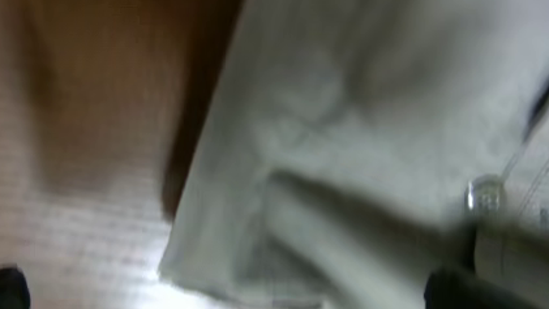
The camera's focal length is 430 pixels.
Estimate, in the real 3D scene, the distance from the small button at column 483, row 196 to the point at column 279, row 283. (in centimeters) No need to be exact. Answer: 8
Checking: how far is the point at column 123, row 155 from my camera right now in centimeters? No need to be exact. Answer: 13
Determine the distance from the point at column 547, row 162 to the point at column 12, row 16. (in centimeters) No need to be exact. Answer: 19
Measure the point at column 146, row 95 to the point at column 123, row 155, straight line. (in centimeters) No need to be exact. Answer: 2
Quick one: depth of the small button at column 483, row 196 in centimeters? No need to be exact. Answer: 17
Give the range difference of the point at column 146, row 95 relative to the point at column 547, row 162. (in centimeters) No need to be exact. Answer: -4
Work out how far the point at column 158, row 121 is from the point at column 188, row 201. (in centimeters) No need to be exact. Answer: 3
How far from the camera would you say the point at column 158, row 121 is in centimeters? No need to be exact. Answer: 13
